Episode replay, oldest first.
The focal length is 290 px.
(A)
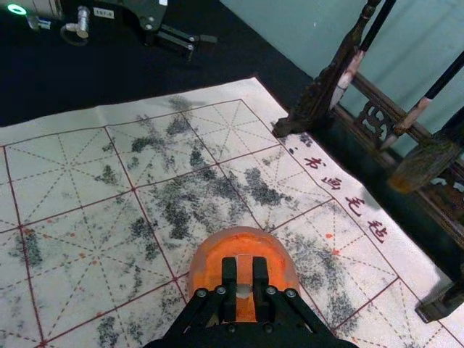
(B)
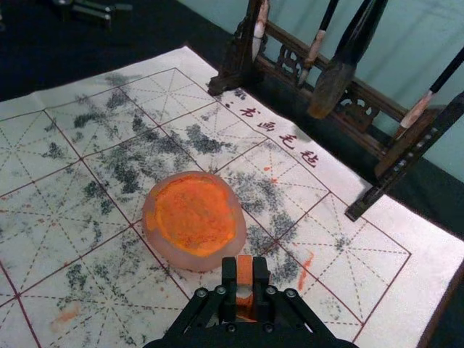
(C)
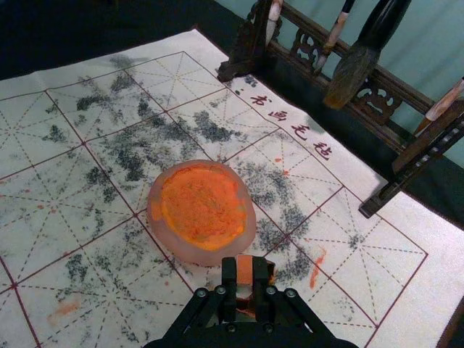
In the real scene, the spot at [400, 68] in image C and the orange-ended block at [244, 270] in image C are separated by 36 cm, point to point.
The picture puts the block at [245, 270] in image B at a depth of 15 cm.
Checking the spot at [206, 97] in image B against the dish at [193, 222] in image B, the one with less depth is the dish at [193, 222] in image B.
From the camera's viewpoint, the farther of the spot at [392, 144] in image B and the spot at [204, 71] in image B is the spot at [204, 71] in image B.
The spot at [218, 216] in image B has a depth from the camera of 27 cm.
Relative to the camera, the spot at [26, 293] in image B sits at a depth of 22 cm.
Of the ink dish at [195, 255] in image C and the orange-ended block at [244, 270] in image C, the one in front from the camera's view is the orange-ended block.
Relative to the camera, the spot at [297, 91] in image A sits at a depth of 47 cm.
